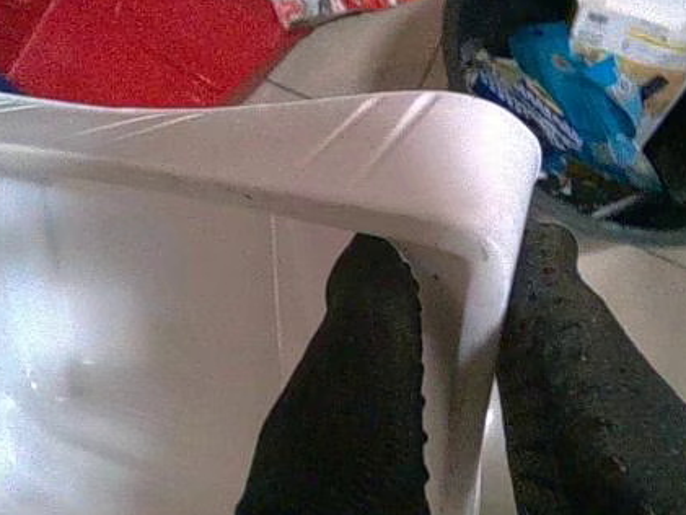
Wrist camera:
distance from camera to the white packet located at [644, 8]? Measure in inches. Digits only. 17.0
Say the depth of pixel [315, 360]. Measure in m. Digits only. 0.070
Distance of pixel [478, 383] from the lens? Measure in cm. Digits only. 8.4
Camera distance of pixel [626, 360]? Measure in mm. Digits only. 64
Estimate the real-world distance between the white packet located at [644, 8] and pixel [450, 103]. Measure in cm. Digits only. 40.6
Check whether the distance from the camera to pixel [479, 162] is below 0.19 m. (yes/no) Yes
